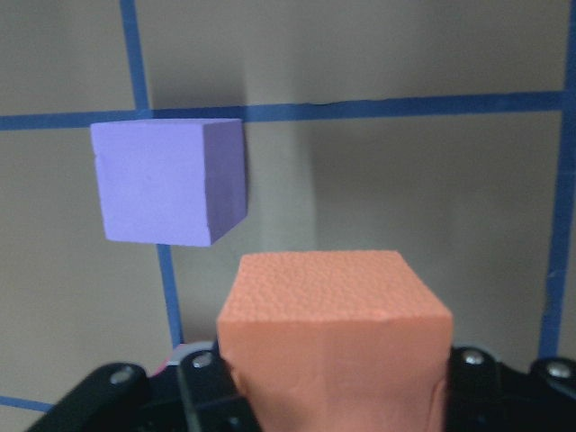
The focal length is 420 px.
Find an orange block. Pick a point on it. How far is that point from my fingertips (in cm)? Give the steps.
Where the fingertips would meet: pixel (325, 316), depth ≈ 15.9 cm
Orange block: pixel (335, 339), depth ≈ 10.6 cm
Forward = object depth - fingertip depth = 10.6 - 15.9 = -5.3 cm
Right of the fingertips ≈ -0.1 cm
Down from the fingertips ≈ -0.7 cm
Total distance = √(forward² + right² + down²) = √((-5.3)² + (-0.1)² + (-0.7)²) = 5.3 cm
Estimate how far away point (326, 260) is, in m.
0.144
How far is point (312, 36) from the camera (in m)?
0.233
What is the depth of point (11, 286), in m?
0.331
